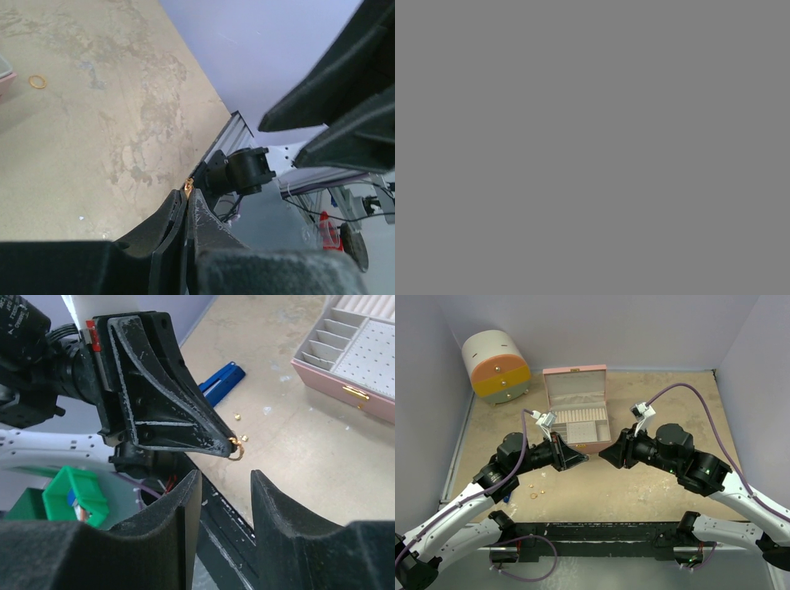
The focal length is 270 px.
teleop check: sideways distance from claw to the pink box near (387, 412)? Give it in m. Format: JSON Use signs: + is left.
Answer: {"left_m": -0.222}
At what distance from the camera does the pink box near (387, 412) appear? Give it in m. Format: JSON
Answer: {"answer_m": 0.367}
